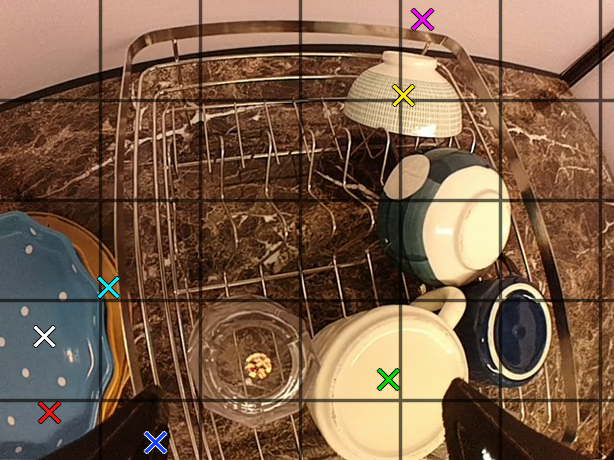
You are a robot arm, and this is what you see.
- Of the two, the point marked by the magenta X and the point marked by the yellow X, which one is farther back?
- the point marked by the magenta X
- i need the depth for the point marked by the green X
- 16 centimeters
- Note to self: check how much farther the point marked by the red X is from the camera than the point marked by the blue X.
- 9 centimeters
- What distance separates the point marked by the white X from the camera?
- 18 centimeters
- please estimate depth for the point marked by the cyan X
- 22 centimeters
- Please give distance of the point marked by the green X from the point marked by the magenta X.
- 46 centimeters
